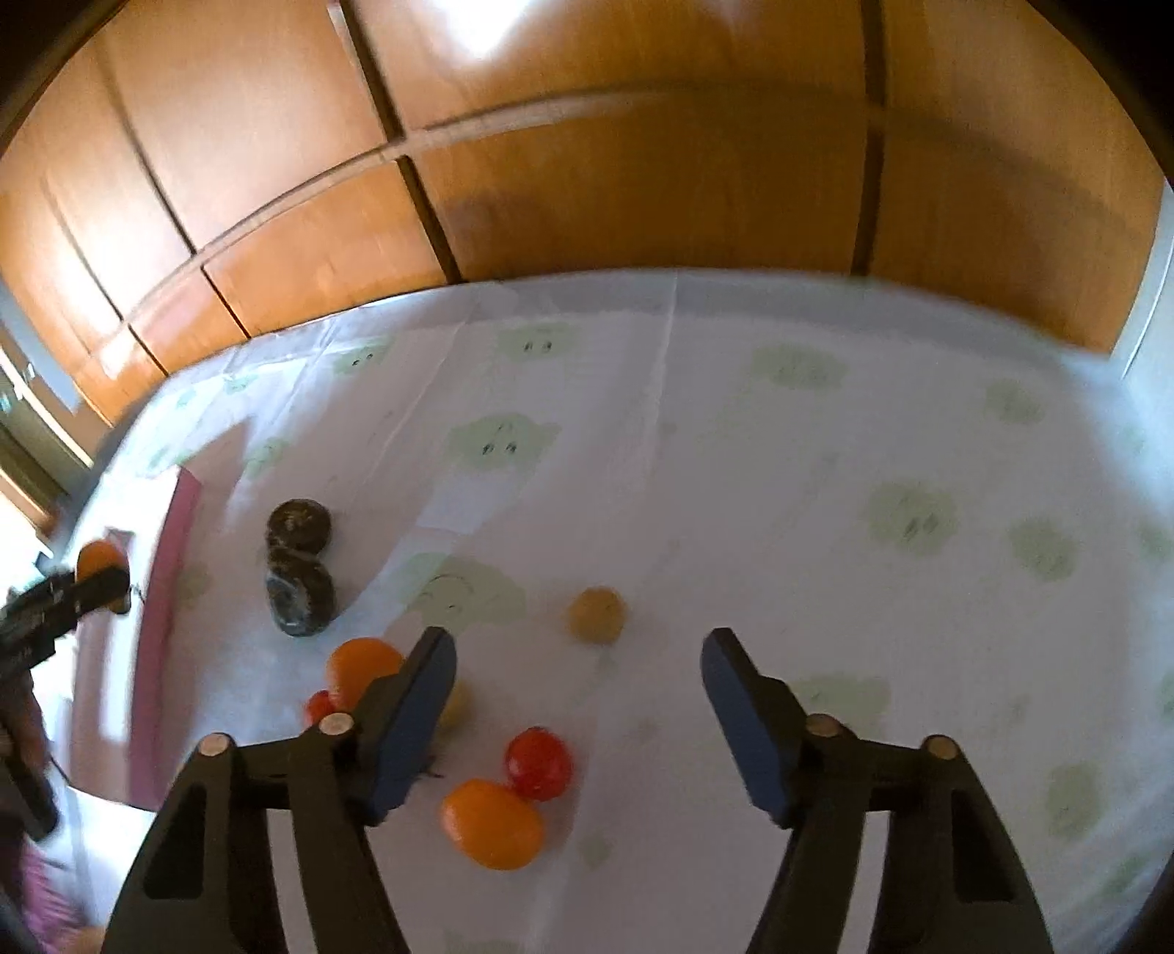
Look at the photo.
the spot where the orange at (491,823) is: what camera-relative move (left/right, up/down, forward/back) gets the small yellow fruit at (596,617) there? 3.8 cm to the left / 6.7 cm down / 5.1 cm back
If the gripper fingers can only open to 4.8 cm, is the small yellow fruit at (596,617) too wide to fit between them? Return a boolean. False
